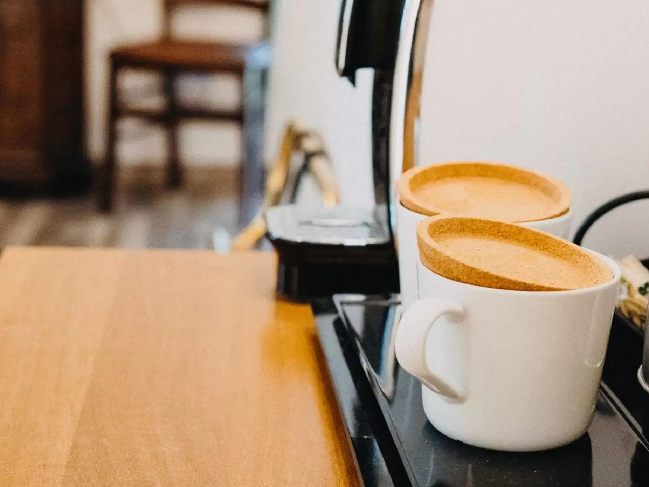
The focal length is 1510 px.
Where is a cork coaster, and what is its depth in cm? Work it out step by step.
Location: (506, 256)
Edge pixels: (418, 237), (611, 275)
Size in the image = sqrt((611 - 418)^2 + (275 - 237)^2) = 197 px
True size ≈ 10.6 cm
Distance from the camera = focal length * true size / size in the image = 1510 * 10.6 / 197 = 81.2 cm
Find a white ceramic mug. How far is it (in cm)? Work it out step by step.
Location: (508, 359)
Edge pixels: (397, 357), (603, 361)
Size in the image = sqrt((603 - 397)^2 + (361 - 357)^2) = 206 px
True size ≈ 10.6 cm
Distance from the camera = focal length * true size / size in the image = 1510 * 10.6 / 206 = 77.7 cm
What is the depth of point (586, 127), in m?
1.08
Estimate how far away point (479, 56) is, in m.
1.06
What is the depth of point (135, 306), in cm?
104.4
